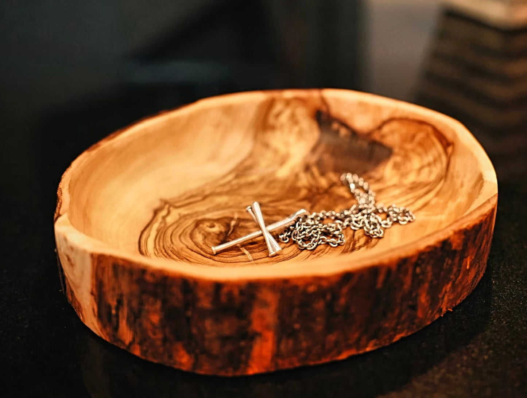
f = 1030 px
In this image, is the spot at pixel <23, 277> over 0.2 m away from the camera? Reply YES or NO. YES.
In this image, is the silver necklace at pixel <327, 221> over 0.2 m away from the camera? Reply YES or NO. YES.
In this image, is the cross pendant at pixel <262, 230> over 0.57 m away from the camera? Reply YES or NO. NO.
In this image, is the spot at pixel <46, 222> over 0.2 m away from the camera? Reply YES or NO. YES.
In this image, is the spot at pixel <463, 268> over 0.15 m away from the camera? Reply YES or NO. YES.
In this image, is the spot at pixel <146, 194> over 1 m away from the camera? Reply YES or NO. NO.
